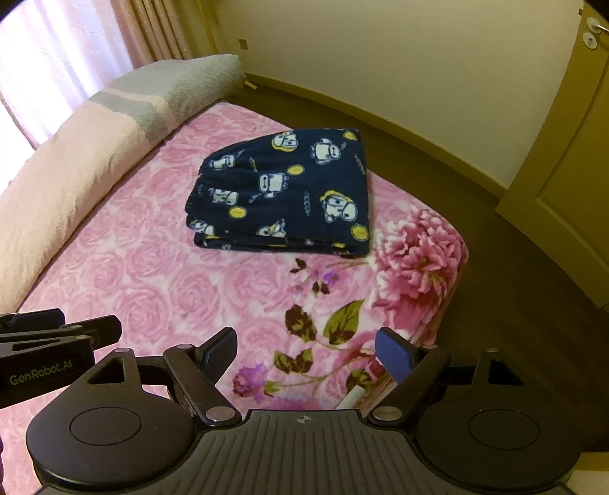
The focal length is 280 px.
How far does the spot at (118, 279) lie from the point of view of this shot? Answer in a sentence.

The spot at (118, 279) appears at a camera distance of 50.4 cm.

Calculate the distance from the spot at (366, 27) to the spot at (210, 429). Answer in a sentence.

The straight-line distance between the spot at (366, 27) and the spot at (210, 429) is 144.4 cm.

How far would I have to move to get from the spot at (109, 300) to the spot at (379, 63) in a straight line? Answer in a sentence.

The segment joining the spot at (109, 300) and the spot at (379, 63) has a length of 140.3 cm.

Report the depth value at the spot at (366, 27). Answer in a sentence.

Seen from the camera, the spot at (366, 27) lies at a depth of 94.4 cm.

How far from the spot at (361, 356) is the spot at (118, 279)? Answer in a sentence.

Measured in 3D, the distance from the spot at (118, 279) to the spot at (361, 356) is 49.8 cm.

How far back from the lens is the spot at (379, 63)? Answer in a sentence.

The distance between the lens and the spot at (379, 63) is 107.4 cm.

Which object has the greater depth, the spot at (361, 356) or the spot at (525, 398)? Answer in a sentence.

Checking the spot at (361, 356) against the spot at (525, 398), the farther from the camera turns out to be the spot at (361, 356).

